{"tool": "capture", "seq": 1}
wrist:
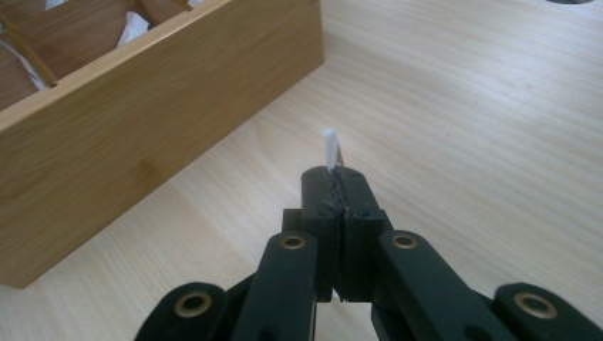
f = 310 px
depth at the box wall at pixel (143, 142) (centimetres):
16.2
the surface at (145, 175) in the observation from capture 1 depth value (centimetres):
17.4
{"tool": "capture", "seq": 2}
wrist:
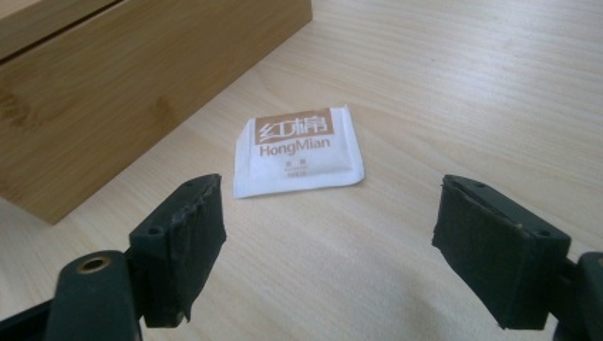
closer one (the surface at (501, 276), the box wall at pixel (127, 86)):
surface at (501, 276)
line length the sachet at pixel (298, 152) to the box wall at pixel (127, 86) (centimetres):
9.6
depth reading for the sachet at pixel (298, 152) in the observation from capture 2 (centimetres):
16.4
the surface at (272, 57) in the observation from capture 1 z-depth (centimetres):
19.3
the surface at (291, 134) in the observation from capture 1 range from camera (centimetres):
19.7
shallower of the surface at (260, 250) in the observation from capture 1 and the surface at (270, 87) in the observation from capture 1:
surface at (260, 250) in the observation from capture 1
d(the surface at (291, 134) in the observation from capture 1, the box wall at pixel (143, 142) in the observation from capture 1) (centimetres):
8.5
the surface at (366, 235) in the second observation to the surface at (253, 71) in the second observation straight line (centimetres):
14.4
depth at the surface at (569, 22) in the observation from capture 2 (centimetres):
21.1
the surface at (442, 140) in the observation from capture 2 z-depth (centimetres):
16.6
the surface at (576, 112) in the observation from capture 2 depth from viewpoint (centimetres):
16.5
